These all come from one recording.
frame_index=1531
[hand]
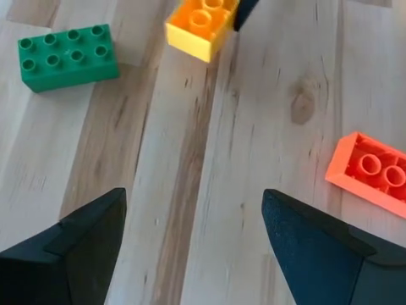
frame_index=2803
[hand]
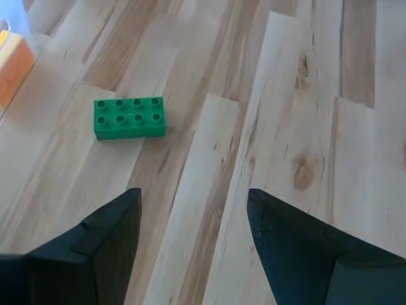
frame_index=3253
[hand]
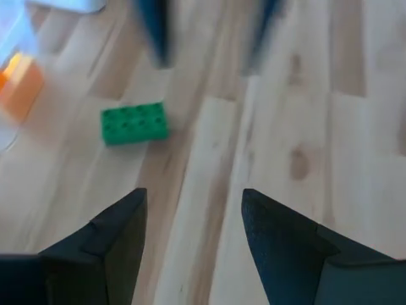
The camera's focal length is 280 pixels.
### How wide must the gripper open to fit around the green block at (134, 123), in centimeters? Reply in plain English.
For the green block at (134, 123), the width is 3.6 centimetres.

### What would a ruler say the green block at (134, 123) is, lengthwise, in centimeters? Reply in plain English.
The longest side of the green block at (134, 123) is approximately 6.4 centimetres.

